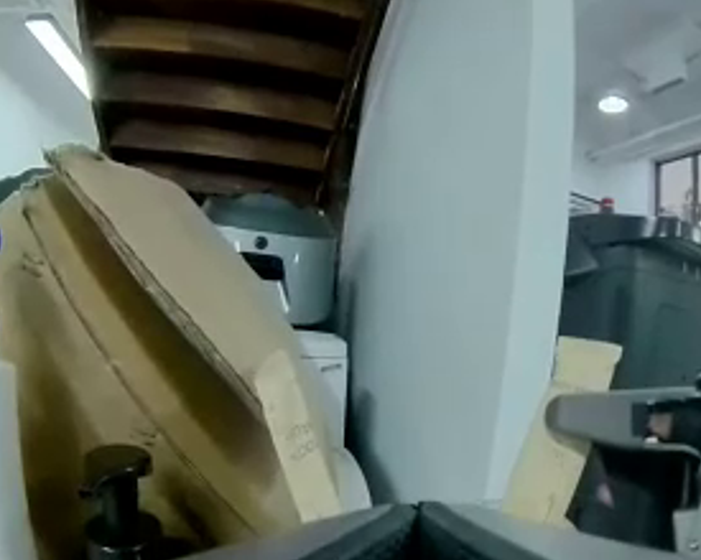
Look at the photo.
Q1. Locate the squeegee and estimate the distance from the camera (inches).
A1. Not found

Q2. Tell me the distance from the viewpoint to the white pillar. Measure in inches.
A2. 28.2 inches

